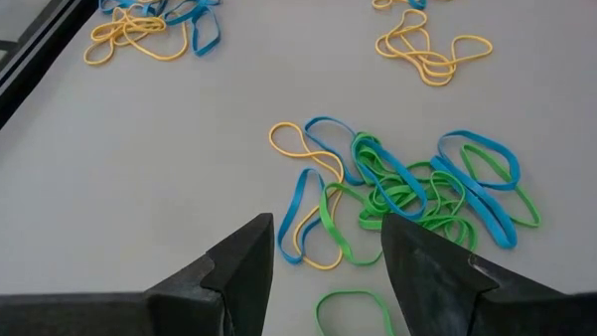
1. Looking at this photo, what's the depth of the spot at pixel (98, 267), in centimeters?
I'd say 22.9 centimeters.
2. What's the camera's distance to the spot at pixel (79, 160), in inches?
The depth is 10.9 inches.
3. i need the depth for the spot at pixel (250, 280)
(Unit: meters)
Somewhere near 0.075 meters.
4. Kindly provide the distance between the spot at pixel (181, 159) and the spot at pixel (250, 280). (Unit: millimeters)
Somewhere around 220 millimeters.
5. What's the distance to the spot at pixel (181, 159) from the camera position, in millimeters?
274 millimeters.
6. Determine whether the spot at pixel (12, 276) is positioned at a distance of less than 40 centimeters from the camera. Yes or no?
Yes
